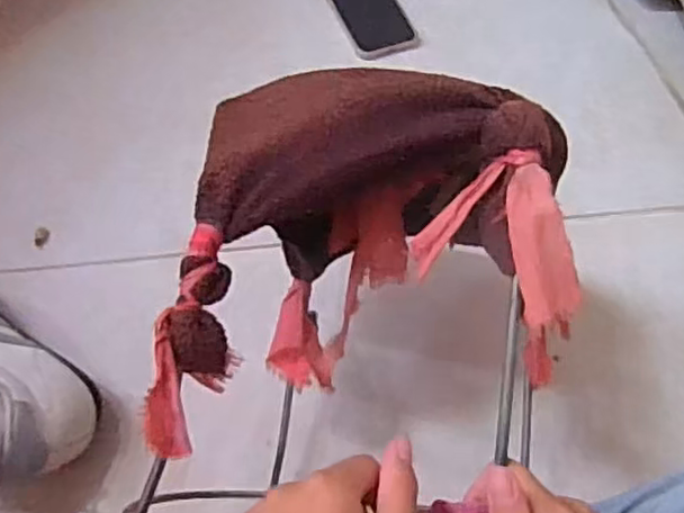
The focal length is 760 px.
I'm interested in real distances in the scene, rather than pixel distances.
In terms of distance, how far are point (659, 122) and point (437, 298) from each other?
1.240ft

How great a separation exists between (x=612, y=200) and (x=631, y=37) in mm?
225

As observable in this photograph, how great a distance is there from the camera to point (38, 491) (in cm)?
62.6

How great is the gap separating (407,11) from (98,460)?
1.943 ft

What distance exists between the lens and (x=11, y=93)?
0.815 m

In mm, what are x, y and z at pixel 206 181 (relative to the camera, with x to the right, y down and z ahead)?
(-80, -45, 457)

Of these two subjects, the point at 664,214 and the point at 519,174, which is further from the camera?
the point at 664,214

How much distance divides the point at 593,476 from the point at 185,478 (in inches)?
13.50

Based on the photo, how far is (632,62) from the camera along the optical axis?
879 mm

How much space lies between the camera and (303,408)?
2.150 feet

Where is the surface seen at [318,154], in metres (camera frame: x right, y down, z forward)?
(-0.013, -0.059, 0.436)

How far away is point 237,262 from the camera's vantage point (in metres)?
0.694

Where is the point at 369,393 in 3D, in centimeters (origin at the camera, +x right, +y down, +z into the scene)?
(2.5, 12.0, 67.1)

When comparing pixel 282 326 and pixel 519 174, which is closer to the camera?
pixel 519 174

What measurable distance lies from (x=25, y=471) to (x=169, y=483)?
116 millimetres

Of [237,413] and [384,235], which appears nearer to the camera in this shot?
[384,235]

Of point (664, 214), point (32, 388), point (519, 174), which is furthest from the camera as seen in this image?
point (664, 214)

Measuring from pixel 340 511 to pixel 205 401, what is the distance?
0.364 meters

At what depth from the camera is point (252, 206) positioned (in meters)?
0.446

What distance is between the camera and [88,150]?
0.801 m

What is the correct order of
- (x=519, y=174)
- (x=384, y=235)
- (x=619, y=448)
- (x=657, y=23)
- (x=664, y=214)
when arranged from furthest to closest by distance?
(x=657, y=23) > (x=664, y=214) > (x=619, y=448) > (x=384, y=235) > (x=519, y=174)

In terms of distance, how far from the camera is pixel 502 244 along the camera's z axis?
396 millimetres

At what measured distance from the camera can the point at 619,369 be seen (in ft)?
2.383
